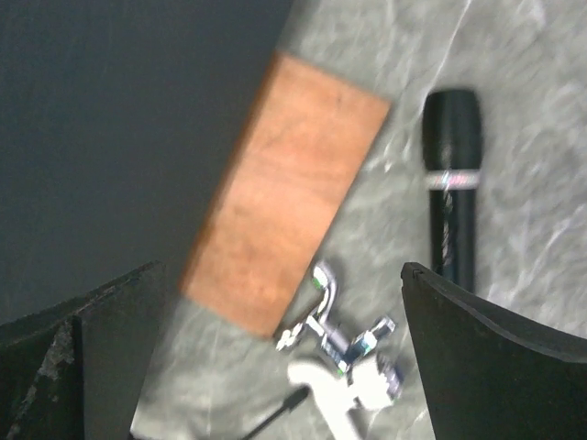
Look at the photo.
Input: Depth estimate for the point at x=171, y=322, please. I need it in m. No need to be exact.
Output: About 0.36 meters
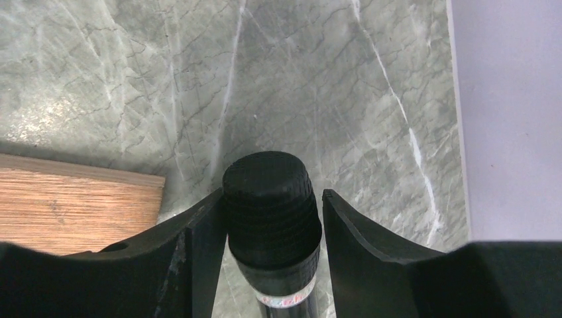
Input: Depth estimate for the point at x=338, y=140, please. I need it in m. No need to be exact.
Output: About 0.17 meters
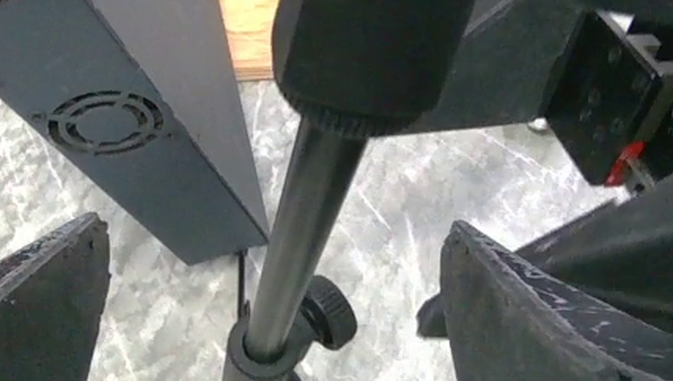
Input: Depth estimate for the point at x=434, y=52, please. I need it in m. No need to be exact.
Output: About 0.07 meters
